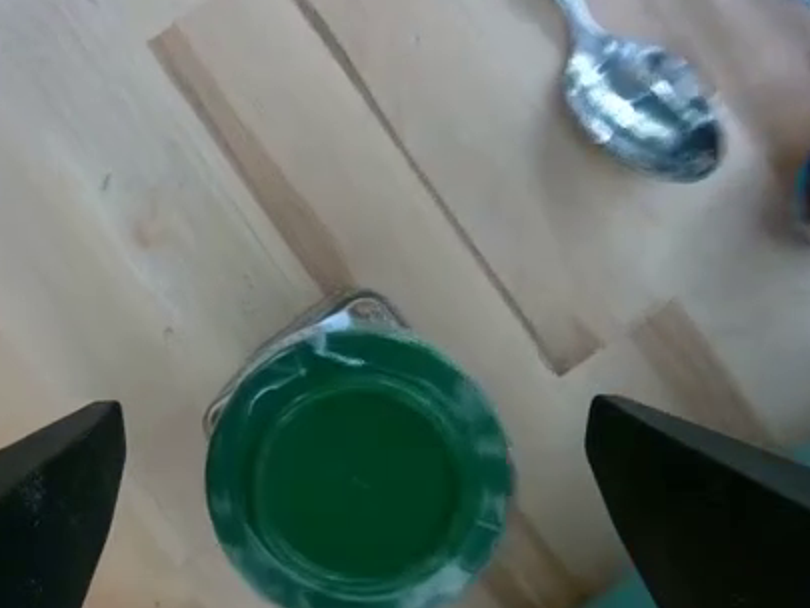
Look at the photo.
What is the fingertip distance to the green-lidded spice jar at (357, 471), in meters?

0.017 meters

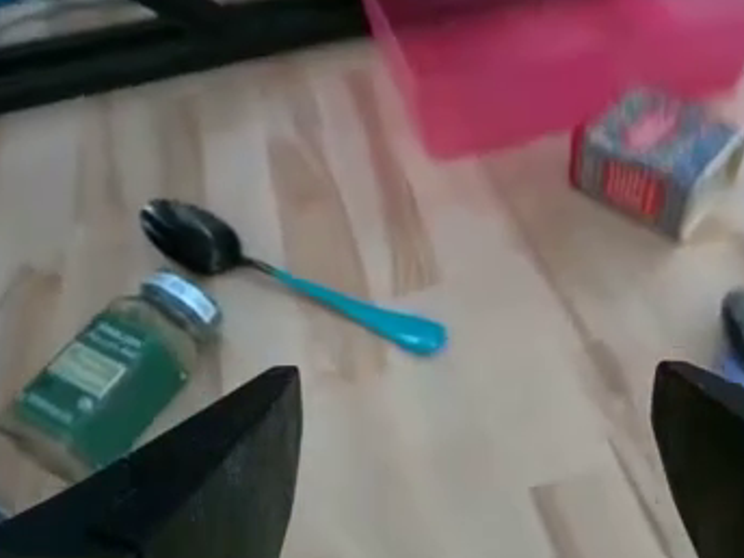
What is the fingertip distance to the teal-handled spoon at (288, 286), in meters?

0.311 meters

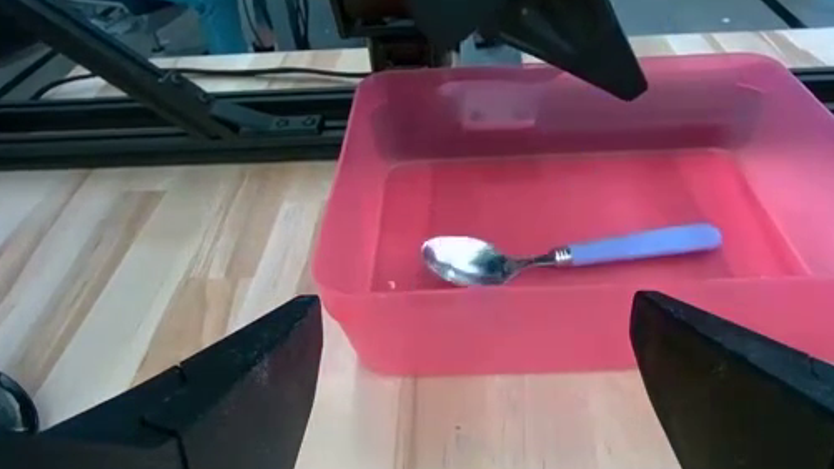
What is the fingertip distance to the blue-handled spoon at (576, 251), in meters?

0.193 meters

